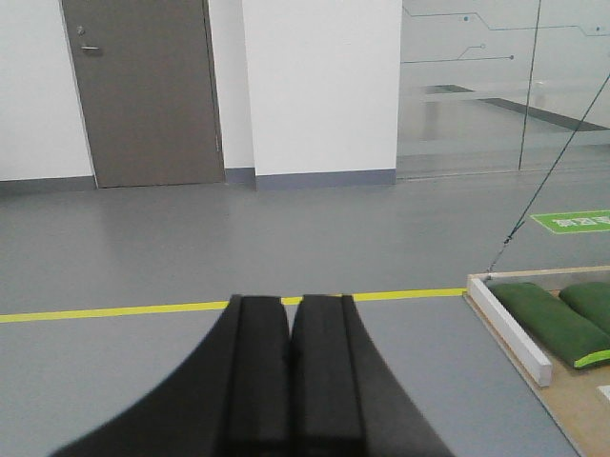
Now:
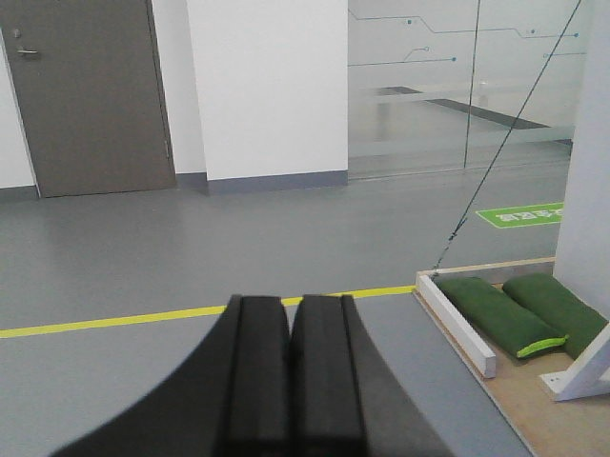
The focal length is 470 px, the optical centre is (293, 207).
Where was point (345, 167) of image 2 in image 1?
[393, 166]
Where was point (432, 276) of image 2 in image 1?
[484, 280]
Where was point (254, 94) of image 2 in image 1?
[305, 91]
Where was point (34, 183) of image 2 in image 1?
[92, 173]
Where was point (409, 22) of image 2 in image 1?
[465, 19]
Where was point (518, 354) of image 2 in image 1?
[575, 364]
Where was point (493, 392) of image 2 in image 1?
[547, 401]
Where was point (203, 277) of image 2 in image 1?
[251, 270]
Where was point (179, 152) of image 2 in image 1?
[229, 148]
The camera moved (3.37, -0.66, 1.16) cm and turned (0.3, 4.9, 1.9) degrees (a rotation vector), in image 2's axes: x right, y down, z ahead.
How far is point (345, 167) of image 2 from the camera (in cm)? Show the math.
In image 1: (393, 166)
Lens distortion: small
Without the rotation = (393, 166) rotated by (-0.3, -4.9, -1.9) degrees = (350, 166)
Parallax in x = 350 − 345 = 5 px, too small to triangulate
Estimated depth ≈ 320.1 cm
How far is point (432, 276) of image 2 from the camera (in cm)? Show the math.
In image 1: (484, 280)
Lens distortion: small
Without the rotation = (484, 280) rotated by (-0.3, -4.9, -1.9) degrees = (441, 275)
Parallax in x = 441 − 432 = 9 px, too small to triangulate
Estimated depth ≈ 180.6 cm
